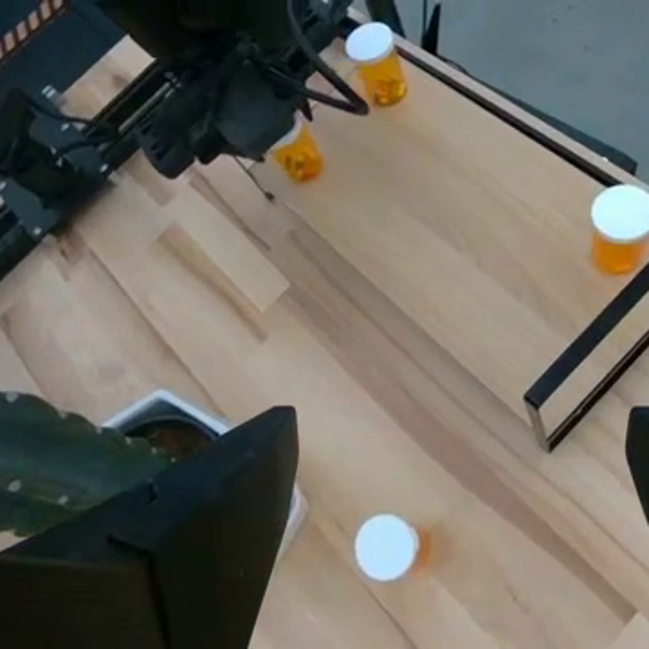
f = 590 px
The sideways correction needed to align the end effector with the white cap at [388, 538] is 2.8 cm left.
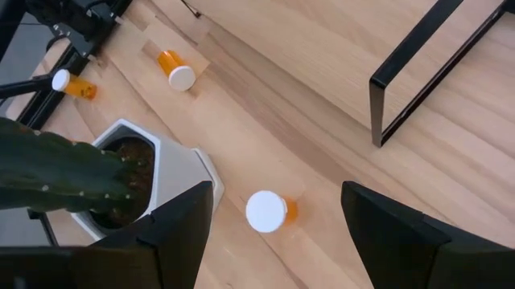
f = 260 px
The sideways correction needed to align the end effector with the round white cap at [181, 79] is 13.6 cm left.
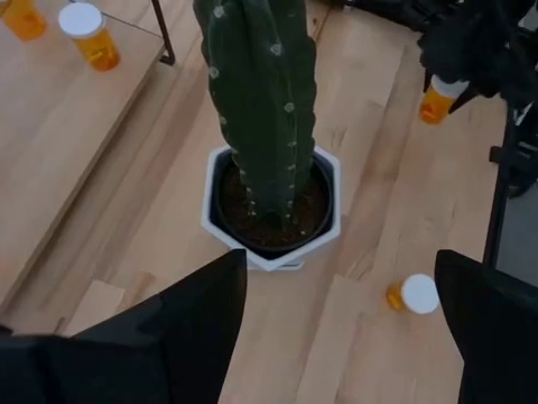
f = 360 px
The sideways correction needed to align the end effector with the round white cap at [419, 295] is 11.1 cm right.
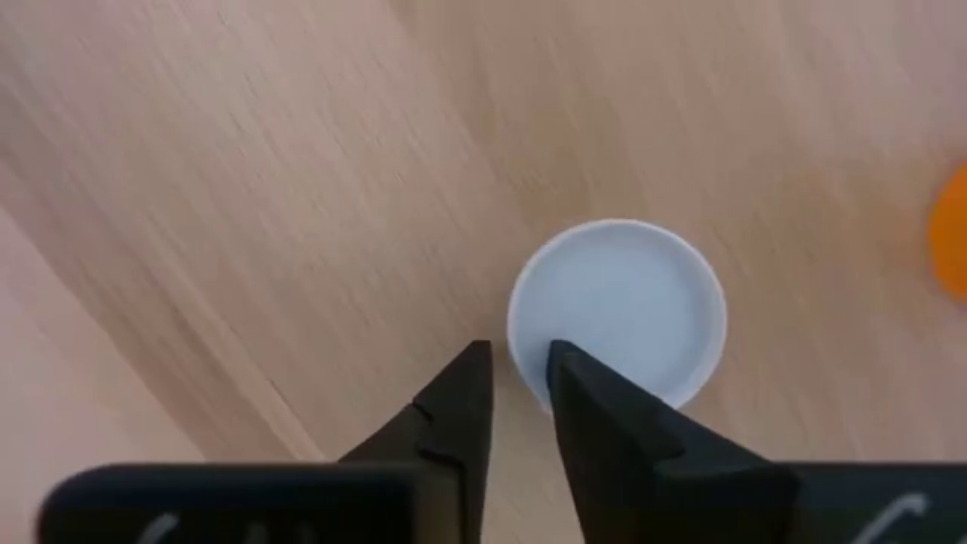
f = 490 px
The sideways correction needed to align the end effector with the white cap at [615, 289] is 2.6 cm right.
